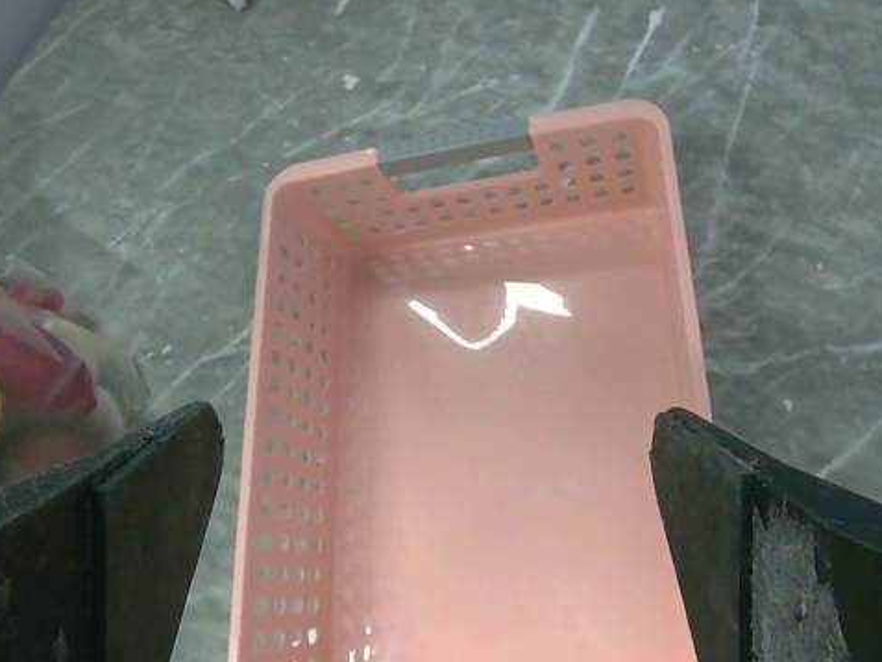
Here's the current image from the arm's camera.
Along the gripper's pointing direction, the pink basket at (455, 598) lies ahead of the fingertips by 5.0 cm.
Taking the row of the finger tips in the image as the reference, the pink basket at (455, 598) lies below it.
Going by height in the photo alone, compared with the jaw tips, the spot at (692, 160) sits higher.
